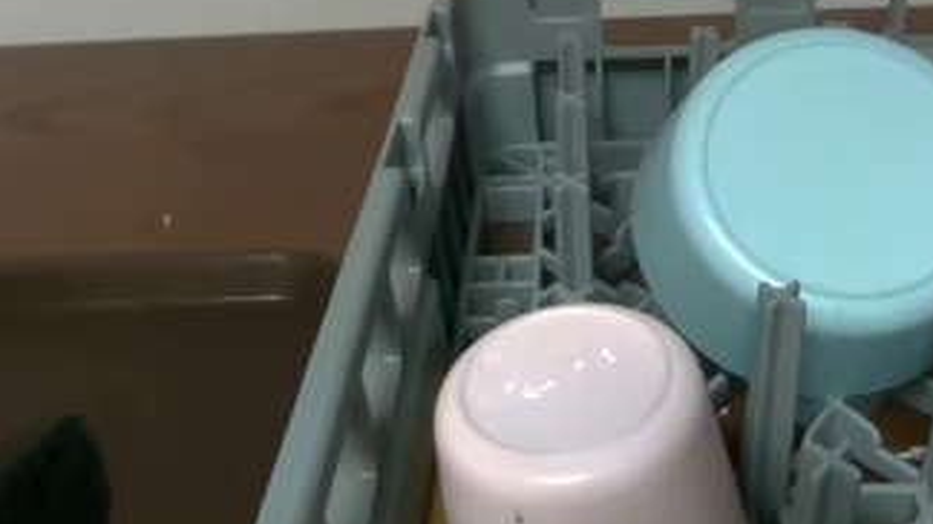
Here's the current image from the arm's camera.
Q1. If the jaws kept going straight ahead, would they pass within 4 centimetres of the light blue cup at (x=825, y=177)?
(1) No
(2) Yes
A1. 1

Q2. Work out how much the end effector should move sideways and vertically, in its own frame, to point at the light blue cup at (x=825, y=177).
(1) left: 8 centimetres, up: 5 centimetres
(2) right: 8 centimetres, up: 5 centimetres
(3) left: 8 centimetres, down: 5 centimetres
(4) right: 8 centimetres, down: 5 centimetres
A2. 4

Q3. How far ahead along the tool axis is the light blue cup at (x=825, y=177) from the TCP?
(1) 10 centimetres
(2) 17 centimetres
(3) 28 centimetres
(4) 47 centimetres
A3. 2

